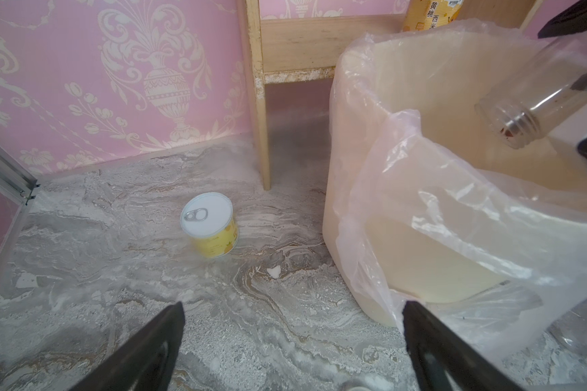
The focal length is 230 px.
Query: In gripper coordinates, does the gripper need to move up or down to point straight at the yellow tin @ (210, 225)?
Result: down
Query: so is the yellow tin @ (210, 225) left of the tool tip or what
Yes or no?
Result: Yes.
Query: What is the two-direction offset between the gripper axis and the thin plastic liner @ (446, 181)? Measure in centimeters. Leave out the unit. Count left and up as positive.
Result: -7.3, 4.0
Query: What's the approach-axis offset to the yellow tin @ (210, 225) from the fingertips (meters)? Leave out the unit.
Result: 0.203
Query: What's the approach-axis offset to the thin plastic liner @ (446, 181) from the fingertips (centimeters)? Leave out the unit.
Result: 3.6
